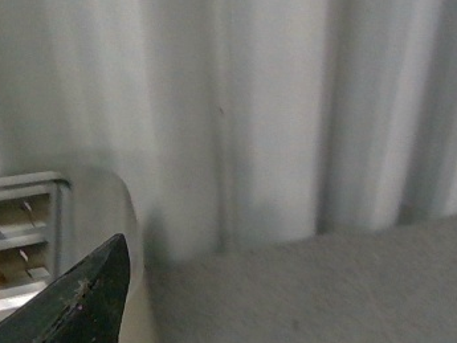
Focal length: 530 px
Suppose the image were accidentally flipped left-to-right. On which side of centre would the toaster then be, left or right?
right
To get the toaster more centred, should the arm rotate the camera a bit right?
no
